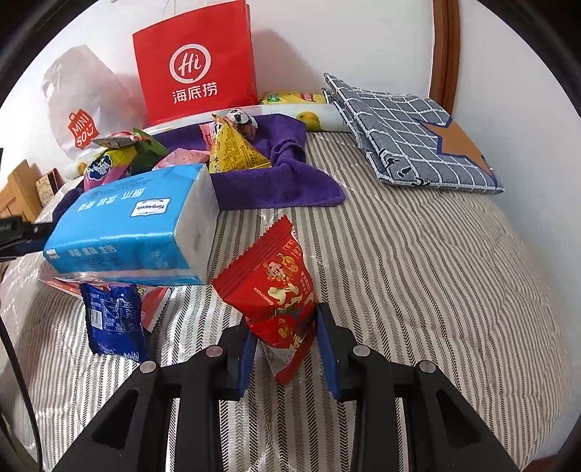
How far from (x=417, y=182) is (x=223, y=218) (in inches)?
8.27

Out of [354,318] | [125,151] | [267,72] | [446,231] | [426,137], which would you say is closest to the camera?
[354,318]

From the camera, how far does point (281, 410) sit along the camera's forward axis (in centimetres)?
9.6

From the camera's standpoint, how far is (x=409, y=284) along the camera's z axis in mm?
147

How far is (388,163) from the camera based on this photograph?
0.703ft

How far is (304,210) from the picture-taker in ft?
0.662

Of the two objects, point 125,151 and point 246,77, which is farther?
point 246,77

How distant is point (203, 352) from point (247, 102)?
0.417 m

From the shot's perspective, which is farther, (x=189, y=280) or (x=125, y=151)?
(x=125, y=151)

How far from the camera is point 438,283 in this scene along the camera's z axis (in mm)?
145

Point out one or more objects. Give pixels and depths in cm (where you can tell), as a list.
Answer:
- grey checked cloth (410, 134): 27.7 cm
- red paper bag (196, 65)
- dark blue packet (113, 320): 10.2 cm
- towel (276, 185): 19.0 cm
- tissue pack (127, 232): 10.8 cm
- white plastic bag (84, 105)

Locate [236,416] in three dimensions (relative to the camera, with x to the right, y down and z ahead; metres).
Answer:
(-0.027, 0.087, 0.093)

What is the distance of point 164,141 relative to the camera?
1.026 feet

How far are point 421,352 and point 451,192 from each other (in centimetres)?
23.7

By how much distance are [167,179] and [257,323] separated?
0.121m

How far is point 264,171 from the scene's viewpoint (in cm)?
18.1

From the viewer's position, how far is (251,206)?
20.3cm

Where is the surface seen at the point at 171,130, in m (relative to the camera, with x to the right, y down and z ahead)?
(-0.202, -0.213, 0.309)
